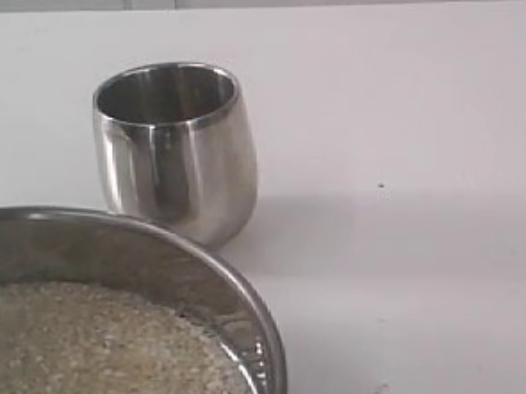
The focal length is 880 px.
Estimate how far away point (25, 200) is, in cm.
48.7
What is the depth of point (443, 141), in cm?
52.2
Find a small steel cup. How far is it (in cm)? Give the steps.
Position in the image: (173, 131)
Edge pixels: (100, 167), (252, 145)
Size in pixels = √((252 − 100)² + (167 − 145)²) = 154 px
Actual size ≈ 7.1 cm
Depth = focal length × actual size ÷ size in pixels = 880 × 7.1 ÷ 154 = 40.6 cm
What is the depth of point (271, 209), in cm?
46.9
